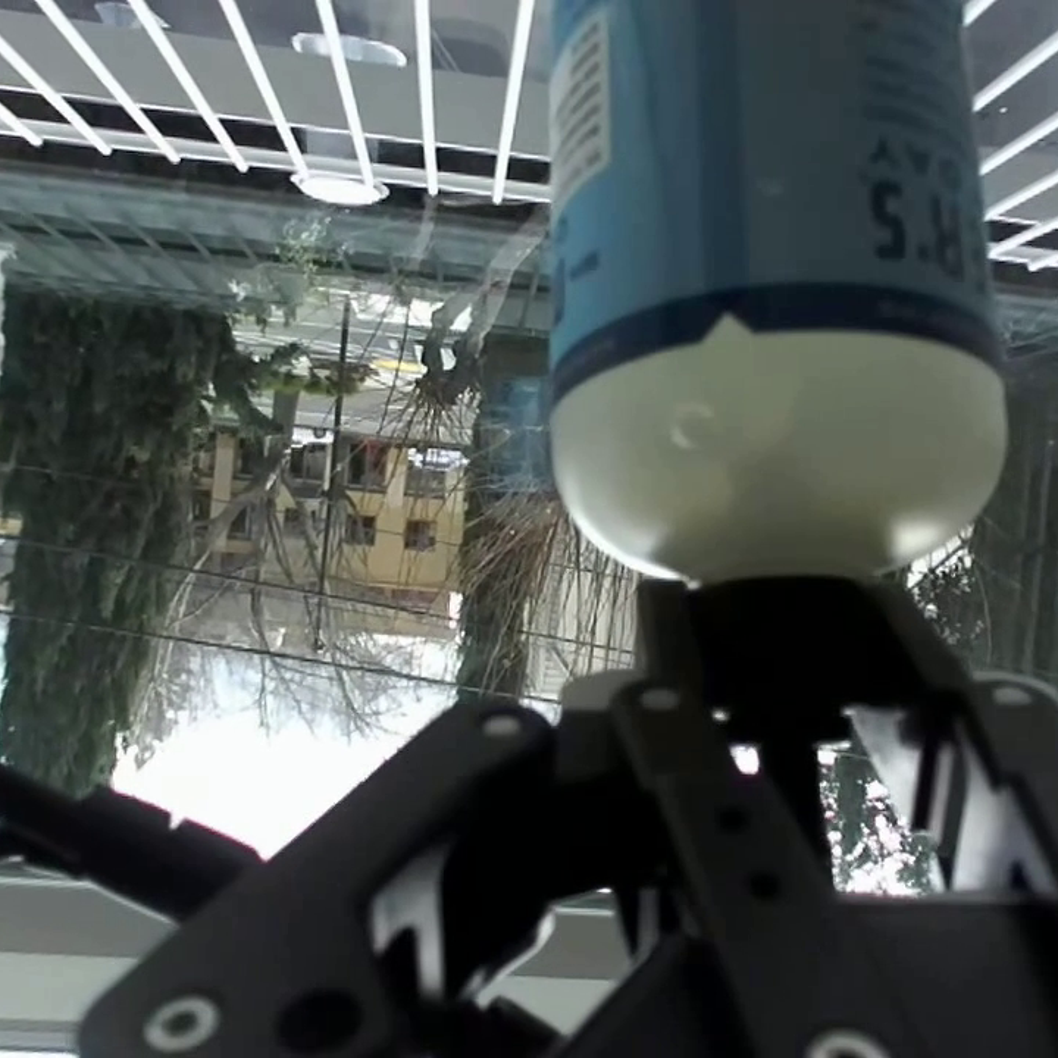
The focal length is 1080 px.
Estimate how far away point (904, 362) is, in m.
0.139
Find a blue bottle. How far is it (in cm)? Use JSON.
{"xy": [767, 191], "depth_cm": 14.0}
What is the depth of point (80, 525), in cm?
48.5
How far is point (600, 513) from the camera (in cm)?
15.6
